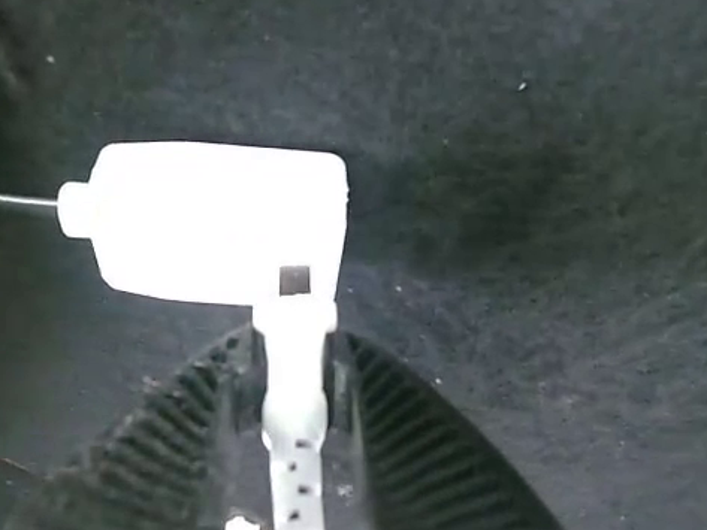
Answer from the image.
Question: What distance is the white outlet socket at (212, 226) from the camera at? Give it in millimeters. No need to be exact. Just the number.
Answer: 131

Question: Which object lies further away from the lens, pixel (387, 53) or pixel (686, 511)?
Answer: pixel (686, 511)

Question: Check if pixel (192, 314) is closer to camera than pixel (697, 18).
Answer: nope

